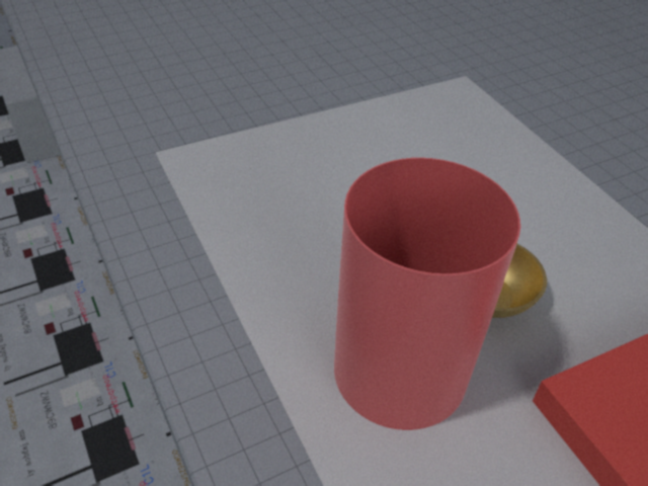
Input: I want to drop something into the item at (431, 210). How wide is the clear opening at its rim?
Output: ~9.9 centimeters
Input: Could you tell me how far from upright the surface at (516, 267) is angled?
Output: ~33°
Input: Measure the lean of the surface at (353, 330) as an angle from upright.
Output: ~0°
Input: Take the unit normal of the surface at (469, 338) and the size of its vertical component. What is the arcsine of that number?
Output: ~0°
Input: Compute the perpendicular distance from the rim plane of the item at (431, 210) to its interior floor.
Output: ~15.5 centimeters
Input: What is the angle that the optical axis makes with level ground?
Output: ~44°
